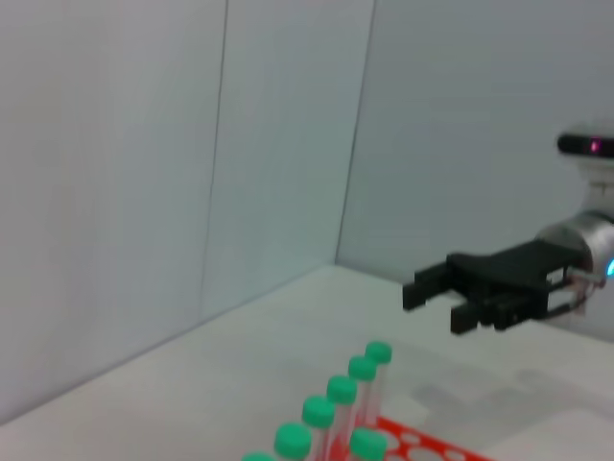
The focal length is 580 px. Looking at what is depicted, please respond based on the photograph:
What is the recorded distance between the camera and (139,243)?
1.936 ft

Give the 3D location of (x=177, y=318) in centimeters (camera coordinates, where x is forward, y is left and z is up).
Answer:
(67.8, 14.2, -9.9)

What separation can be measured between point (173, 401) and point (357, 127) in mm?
600

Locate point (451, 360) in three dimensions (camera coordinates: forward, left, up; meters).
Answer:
(0.727, -0.186, -0.158)

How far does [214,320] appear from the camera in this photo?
737 mm

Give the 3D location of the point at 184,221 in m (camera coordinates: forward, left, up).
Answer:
(0.646, 0.128, 0.013)

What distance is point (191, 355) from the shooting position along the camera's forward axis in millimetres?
634

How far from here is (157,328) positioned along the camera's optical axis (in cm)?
65.0

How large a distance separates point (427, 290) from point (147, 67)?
0.325 meters

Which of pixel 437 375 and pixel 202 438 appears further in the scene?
pixel 437 375

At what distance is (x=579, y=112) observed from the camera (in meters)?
0.840

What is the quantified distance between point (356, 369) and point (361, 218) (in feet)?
2.011

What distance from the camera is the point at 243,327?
0.726m

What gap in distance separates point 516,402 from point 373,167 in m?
0.469

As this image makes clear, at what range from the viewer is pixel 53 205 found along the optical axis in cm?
48.8

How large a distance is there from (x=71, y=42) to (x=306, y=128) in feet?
1.367

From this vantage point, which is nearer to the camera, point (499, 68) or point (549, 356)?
point (549, 356)

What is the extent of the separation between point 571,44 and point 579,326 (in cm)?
41.4

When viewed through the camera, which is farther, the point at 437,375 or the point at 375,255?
the point at 375,255

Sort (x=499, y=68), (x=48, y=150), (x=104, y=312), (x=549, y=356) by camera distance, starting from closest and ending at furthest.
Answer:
(x=48, y=150)
(x=104, y=312)
(x=549, y=356)
(x=499, y=68)

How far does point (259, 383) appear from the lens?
1.962 ft

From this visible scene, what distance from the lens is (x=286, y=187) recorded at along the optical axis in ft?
2.716

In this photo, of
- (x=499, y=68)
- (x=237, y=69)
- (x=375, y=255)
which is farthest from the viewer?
(x=375, y=255)
